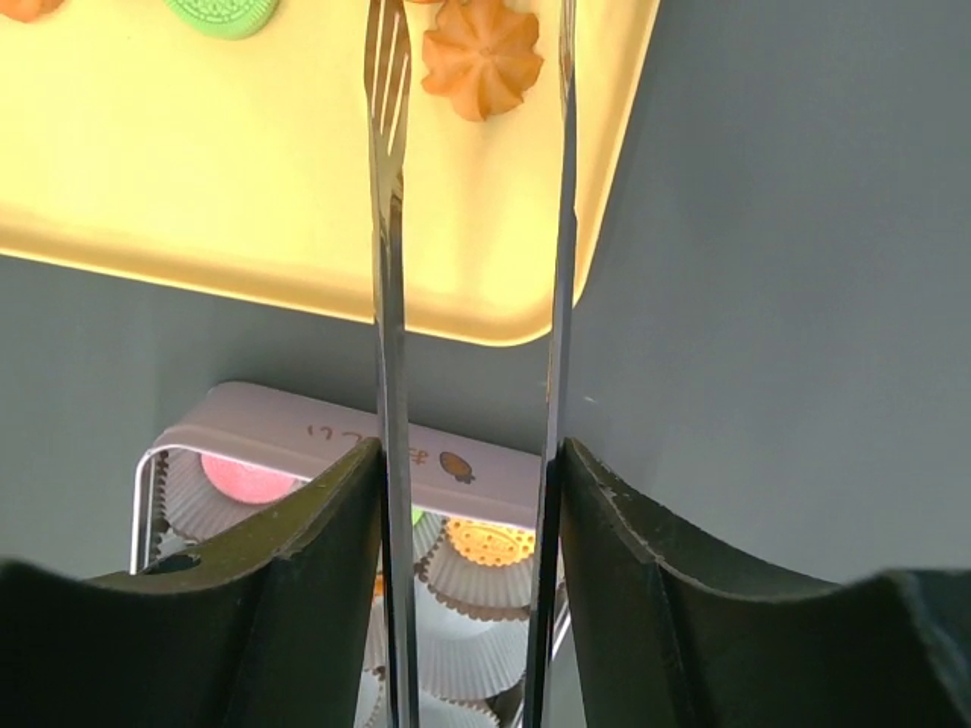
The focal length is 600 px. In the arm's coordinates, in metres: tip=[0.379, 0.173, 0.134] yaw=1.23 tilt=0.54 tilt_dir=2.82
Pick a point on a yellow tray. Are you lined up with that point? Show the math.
Yellow tray: pixel (173, 158)
Spot straight below the gripper: (477, 335)
Error right in the picture ≈ -0.121 m
Error up in the picture ≈ 0.069 m
Picture right, in the arm's axes = (cos(yaw), sin(yaw)) = (cos(1.23), sin(1.23)) = (0.334, 0.942)
Picture up, in the arm's axes = (-sin(yaw), cos(yaw)) = (-0.942, 0.334)
Move = error right × picture right + error up × picture up = -0.121 × (0.334, 0.942) + 0.069 × (-0.942, 0.334) = (-0.105, -0.091) m
New position = tip + move = (0.379, 0.173) + (-0.105, -0.091) = (0.274, 0.082) m
Distance to move = √((-0.105)² + (-0.091)²) = 0.139 m
Lined up (within 0.02 m)? 0.139 ≥ 0.02, so no
